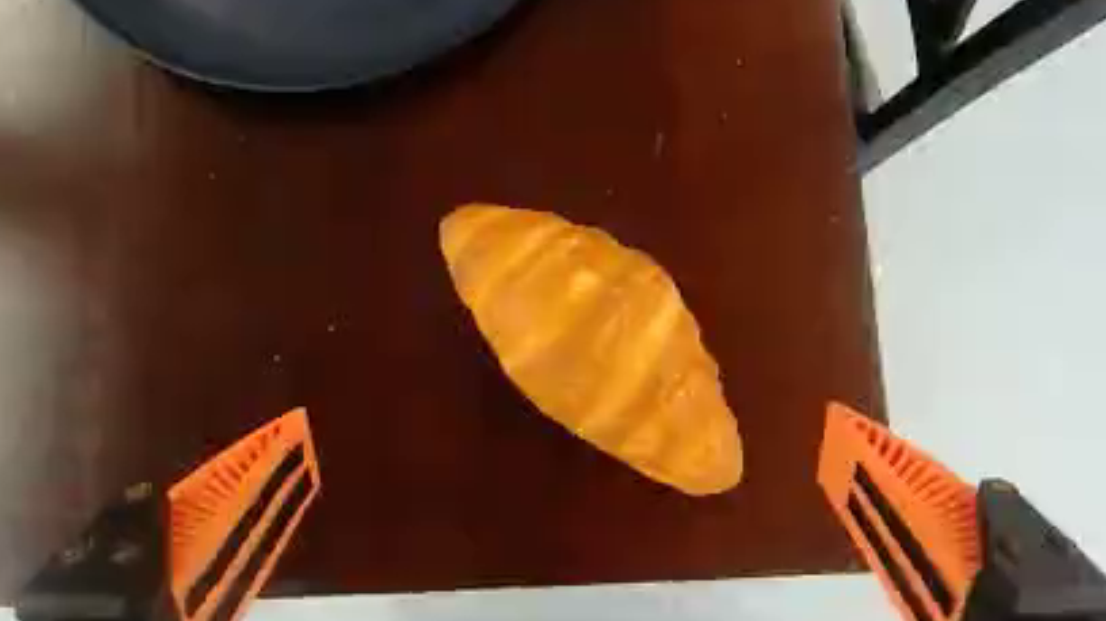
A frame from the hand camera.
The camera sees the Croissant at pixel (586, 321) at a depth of 22 cm.
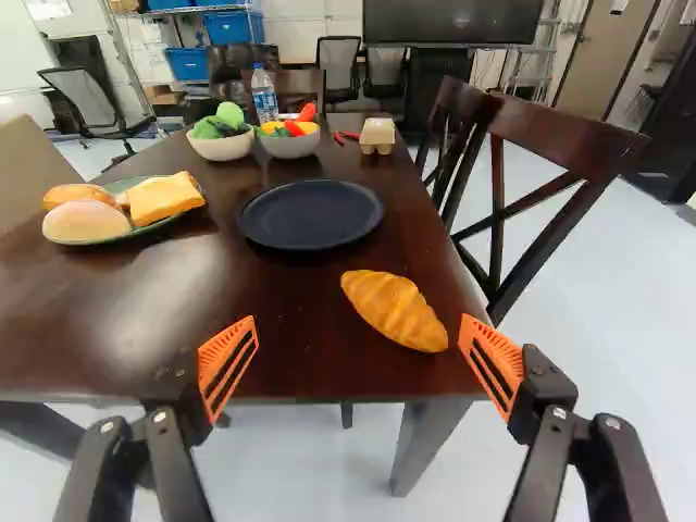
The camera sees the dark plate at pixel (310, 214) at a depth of 47 cm.
